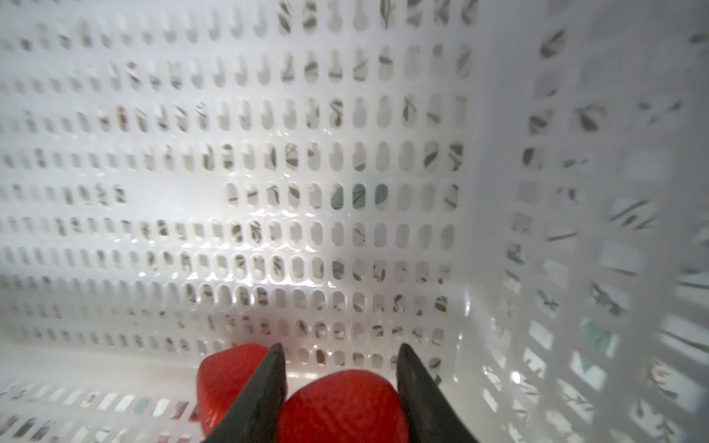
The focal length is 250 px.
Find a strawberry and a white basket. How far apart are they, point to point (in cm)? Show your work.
Strawberry: pixel (345, 408), depth ≈ 6.6 cm
White basket: pixel (323, 177), depth ≈ 10.6 cm
Gap across the image ≈ 6.4 cm
Depth gap = 10.6 - 6.6 = 4.0 cm
Total distance = √(gap across the image² + depth gap²) = √(6.4² + 4.0²) = 7.5 cm
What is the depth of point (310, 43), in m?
0.093
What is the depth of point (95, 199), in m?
0.121
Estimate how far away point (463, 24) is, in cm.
8.6
